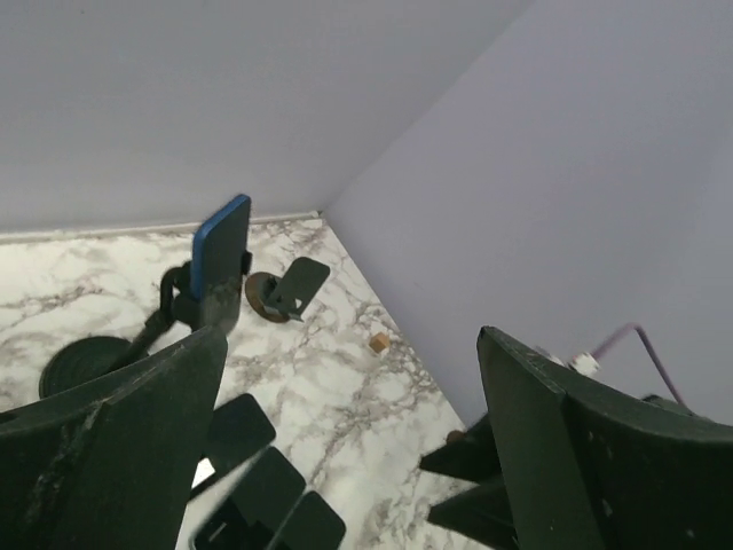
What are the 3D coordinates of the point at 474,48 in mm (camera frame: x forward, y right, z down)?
(772, 182, -402)

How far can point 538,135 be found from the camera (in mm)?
779

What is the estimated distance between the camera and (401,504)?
0.66 metres

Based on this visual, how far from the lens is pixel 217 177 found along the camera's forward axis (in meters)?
0.65

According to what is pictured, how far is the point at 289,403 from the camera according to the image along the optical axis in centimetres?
62.1

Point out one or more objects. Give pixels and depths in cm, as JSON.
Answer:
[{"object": "phone", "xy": [220, 245], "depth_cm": 32.6}]

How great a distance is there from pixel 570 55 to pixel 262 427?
2.448 feet

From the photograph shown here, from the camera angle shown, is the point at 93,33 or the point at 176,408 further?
the point at 93,33

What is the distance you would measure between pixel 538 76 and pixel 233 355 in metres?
0.67

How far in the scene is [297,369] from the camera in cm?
66.9

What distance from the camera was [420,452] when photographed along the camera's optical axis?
0.76 m

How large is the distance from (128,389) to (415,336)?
890mm

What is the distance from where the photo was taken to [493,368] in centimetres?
13.1

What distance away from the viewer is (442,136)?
863 mm

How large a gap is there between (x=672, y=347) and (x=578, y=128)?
0.40 m

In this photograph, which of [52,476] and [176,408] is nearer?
[52,476]

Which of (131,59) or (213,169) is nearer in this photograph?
(131,59)

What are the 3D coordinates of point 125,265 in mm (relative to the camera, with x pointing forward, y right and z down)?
(565, -309, -19)
